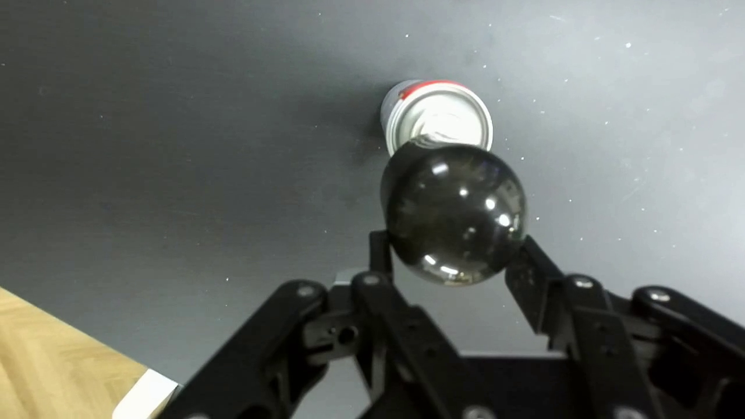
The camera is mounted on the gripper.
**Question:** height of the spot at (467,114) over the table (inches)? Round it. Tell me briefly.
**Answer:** It's 6 inches up.

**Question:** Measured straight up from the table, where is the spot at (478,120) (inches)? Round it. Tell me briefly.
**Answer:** Its height is 6 inches.

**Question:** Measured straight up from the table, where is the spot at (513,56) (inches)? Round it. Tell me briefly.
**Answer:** It's 0 inches up.

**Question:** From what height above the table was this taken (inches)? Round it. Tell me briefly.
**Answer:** The camera is at 14 inches.

